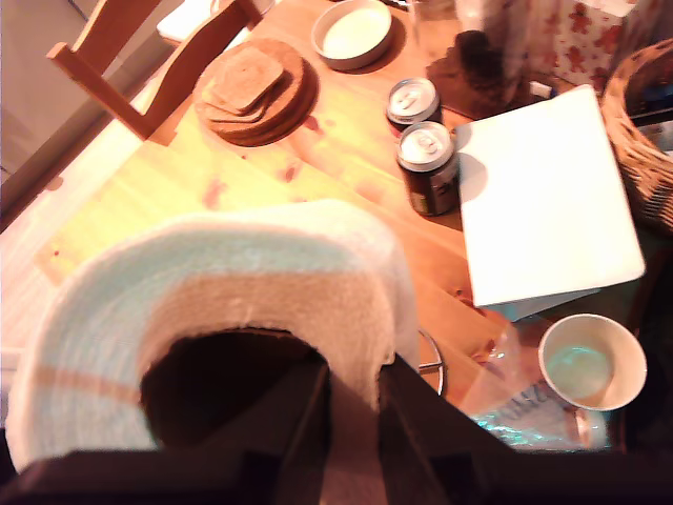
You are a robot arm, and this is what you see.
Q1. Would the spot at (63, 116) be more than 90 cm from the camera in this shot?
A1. Yes.

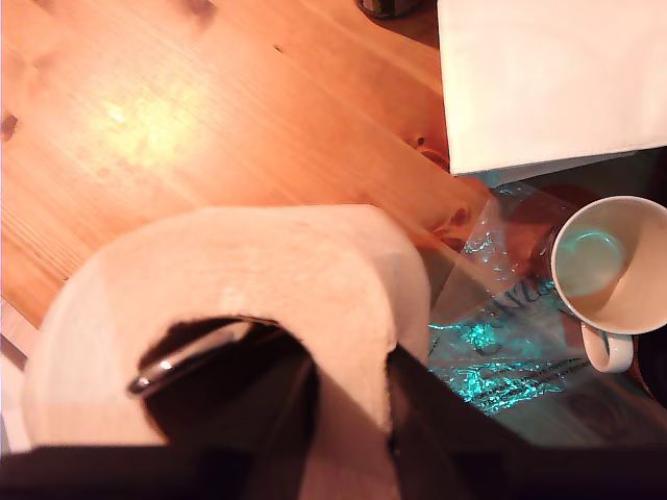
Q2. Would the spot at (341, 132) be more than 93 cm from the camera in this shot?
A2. No.

